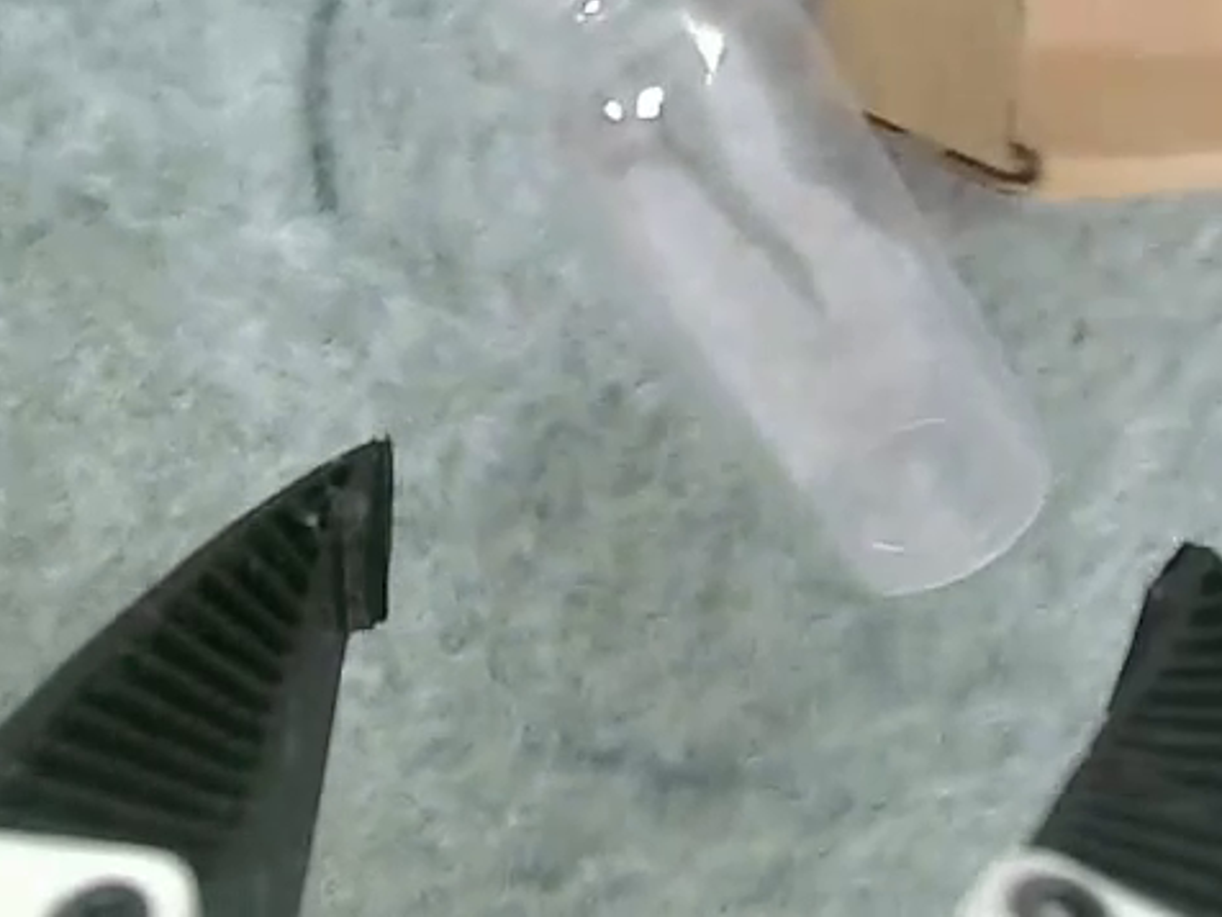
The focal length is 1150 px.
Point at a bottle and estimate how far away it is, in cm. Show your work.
Pixel: (761, 224)
Edge pixels: (638, 296), (883, 155)
Size in pixels = √((883 − 638)² + (296 − 155)²) = 283 px
Actual size ≈ 4.6 cm
Depth = focal length × actual size / size in pixels = 1150 × 4.6 / 283 = 18.7 cm
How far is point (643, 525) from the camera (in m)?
0.20
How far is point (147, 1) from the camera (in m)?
0.16
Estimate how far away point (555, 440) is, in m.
0.19
